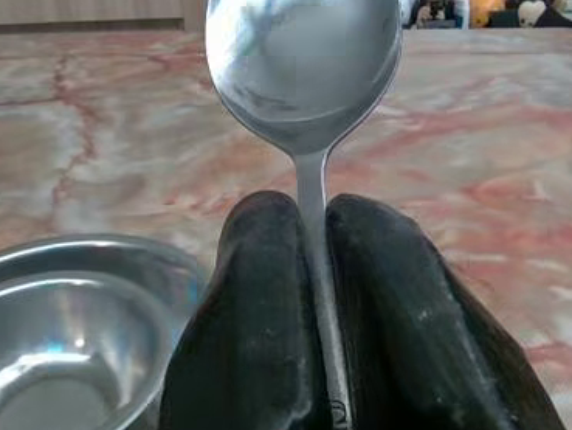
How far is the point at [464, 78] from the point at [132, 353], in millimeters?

552 mm

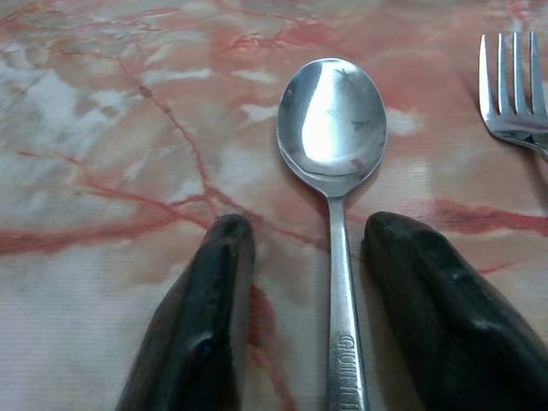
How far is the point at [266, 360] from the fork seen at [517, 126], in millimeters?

122 mm

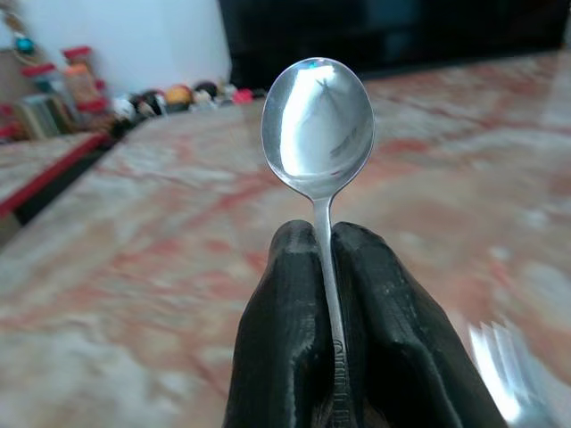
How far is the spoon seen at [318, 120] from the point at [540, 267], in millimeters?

207 mm

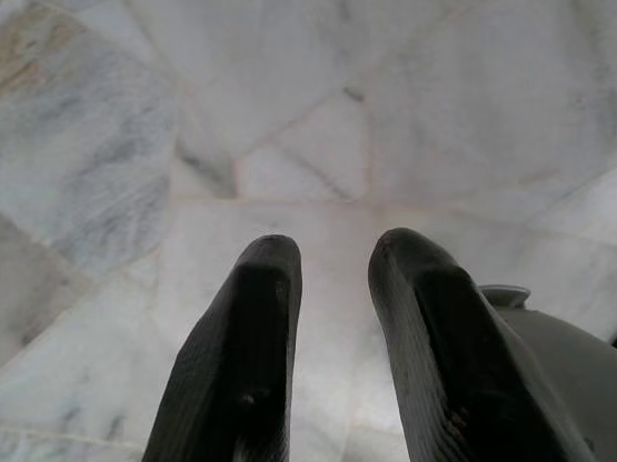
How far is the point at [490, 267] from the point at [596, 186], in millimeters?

188 mm

